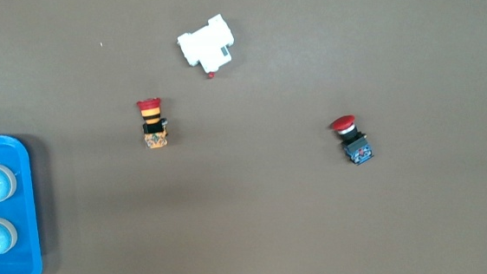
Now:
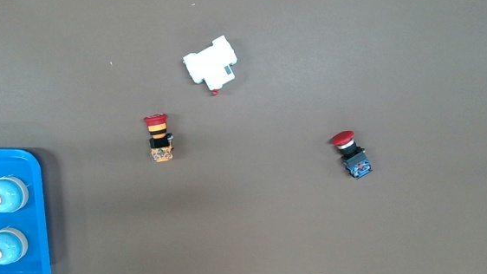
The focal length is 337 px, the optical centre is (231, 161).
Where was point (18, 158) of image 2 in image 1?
[5, 145]
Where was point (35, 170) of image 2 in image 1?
[23, 158]
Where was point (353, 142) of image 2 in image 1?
[354, 127]
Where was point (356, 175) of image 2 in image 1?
[357, 161]
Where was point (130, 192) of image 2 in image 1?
[123, 180]
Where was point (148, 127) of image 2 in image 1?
[141, 112]
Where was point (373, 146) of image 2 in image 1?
[374, 131]
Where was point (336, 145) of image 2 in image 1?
[337, 130]
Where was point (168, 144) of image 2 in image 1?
[162, 129]
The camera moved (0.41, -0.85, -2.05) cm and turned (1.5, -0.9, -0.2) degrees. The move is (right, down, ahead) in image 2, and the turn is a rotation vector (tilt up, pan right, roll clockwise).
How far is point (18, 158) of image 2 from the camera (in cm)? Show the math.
In image 1: (5, 145)
Lens distortion: small
With the camera's turn undone = (5, 145) rotated by (-1.5, 0.9, 0.2) degrees = (13, 153)
Parallax in x = 13 − 18 = -5 px, too small to triangulate
Estimated depth ≈ 58.7 cm
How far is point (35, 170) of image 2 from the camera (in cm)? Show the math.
In image 1: (23, 158)
Lens distortion: small
With the camera's turn undone = (23, 158) rotated by (-1.5, 0.9, 0.2) degrees = (30, 166)
Parallax in x = 30 − 35 = -5 px, too small to triangulate
Estimated depth ≈ 56.1 cm
